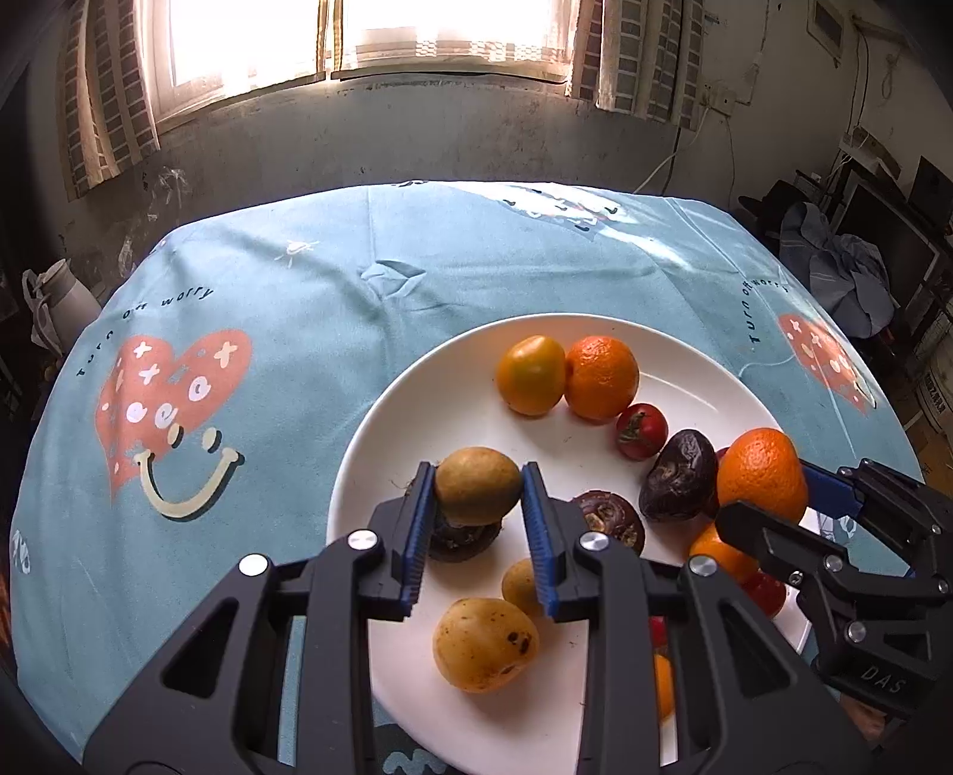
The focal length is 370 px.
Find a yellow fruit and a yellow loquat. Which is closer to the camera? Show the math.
Yellow fruit: at (529, 375), depth ≈ 18.6 cm
Yellow loquat: at (485, 643), depth ≈ 9.9 cm
Comparison: 9.9 < 18.6
Closer: yellow loquat
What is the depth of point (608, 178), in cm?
87.3
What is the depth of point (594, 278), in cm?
28.0
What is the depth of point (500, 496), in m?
0.11
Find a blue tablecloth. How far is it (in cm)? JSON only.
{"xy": [298, 285], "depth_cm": 25.4}
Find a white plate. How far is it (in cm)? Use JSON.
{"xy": [452, 382], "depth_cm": 19.3}
